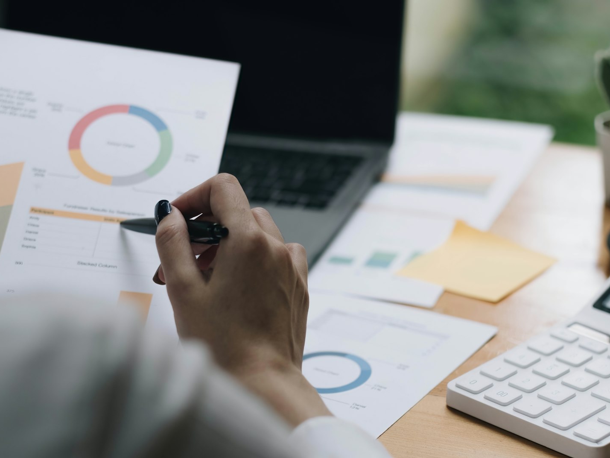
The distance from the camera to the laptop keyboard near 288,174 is 90.4 cm.
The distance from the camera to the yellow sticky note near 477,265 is 79.2 cm.
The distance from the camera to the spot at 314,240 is 81.0 cm.
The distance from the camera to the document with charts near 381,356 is 67.7 cm.
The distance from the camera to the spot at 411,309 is 73.6 cm.
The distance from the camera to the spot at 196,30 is 96.6 cm.
